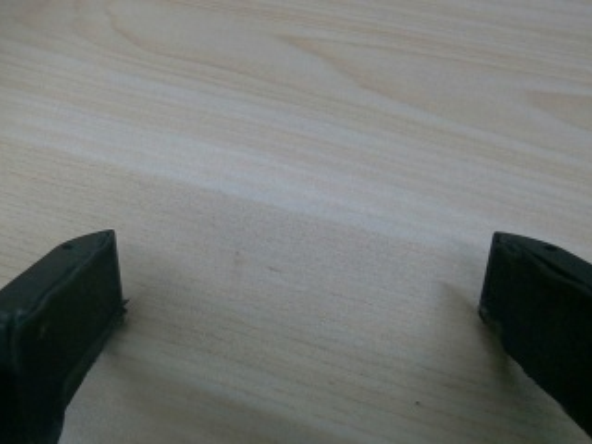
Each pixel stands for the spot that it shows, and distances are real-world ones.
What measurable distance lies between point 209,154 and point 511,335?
88mm

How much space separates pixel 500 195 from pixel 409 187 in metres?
0.03

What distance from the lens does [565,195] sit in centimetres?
12.0

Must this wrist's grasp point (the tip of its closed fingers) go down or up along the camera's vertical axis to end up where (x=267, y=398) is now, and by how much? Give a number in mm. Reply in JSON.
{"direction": "down", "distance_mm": 33}

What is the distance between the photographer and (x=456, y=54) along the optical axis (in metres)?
0.14

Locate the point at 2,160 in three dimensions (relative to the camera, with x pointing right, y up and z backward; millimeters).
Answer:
(-88, 19, -114)

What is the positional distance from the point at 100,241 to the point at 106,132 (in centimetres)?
6.1

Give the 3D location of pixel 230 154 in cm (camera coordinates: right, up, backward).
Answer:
(-2.0, 2.0, -11.9)

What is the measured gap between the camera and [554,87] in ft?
0.46

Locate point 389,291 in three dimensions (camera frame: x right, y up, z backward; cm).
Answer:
(2.3, -1.7, -10.3)

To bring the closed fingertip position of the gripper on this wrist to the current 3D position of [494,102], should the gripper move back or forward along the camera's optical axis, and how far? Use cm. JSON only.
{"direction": "forward", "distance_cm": 2.2}

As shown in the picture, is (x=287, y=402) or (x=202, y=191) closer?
(x=287, y=402)

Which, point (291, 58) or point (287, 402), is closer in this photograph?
point (287, 402)

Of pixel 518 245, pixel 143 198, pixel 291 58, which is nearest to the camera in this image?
pixel 518 245

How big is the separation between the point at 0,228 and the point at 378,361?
104 millimetres

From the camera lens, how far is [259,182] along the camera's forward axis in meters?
0.12

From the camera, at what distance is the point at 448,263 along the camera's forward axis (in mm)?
108

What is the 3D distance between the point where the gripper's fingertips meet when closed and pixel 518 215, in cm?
6.2

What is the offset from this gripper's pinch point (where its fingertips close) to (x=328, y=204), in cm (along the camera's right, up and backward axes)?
(0.9, 1.1, -0.1)

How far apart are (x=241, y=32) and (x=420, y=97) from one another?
6.7cm

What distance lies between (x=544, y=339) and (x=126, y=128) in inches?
4.66

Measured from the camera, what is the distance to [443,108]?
0.13 m

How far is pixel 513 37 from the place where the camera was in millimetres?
149

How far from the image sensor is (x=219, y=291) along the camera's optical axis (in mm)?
100

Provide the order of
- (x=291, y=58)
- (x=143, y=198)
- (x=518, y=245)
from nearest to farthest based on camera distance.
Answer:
(x=518, y=245) < (x=143, y=198) < (x=291, y=58)

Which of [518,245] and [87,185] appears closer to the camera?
[518,245]

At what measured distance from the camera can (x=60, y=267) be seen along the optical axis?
2.51 inches
